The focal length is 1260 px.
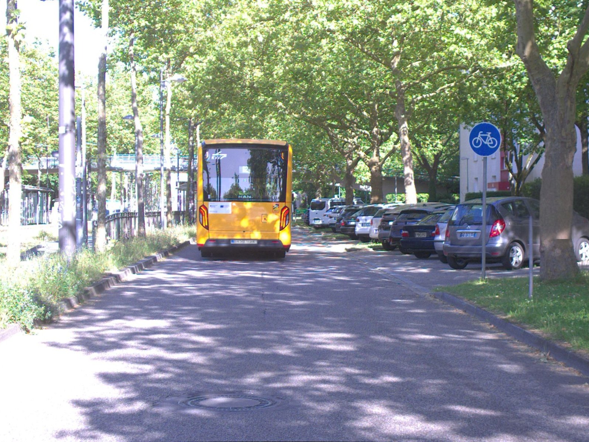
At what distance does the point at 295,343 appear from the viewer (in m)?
13.6

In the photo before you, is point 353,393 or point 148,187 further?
point 148,187

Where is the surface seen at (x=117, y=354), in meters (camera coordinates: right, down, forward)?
(-1.73, 1.30, 12.30)

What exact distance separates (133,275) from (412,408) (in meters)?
15.8

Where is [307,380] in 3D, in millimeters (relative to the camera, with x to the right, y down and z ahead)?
(114, 1330, 10610)

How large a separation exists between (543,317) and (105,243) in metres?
16.2

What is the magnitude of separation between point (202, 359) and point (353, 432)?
4.05 m

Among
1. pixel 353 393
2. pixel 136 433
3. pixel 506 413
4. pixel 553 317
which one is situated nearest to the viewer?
pixel 136 433

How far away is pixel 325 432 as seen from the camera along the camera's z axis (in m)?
8.26

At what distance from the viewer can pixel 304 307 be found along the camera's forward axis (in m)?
17.8

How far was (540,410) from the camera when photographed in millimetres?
9158

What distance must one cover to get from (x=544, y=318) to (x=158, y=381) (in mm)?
5390

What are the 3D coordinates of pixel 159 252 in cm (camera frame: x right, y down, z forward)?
(-349, 82, 3267)

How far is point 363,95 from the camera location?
208 feet

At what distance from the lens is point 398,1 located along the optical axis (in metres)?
40.9

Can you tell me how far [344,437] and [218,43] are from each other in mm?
43424

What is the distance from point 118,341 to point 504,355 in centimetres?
405

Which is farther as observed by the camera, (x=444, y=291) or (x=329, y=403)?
(x=444, y=291)

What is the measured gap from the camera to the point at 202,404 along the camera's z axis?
9.37 meters

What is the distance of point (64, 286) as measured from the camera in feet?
58.1

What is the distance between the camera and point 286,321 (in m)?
15.7

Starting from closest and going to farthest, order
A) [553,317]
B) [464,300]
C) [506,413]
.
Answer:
[506,413], [553,317], [464,300]
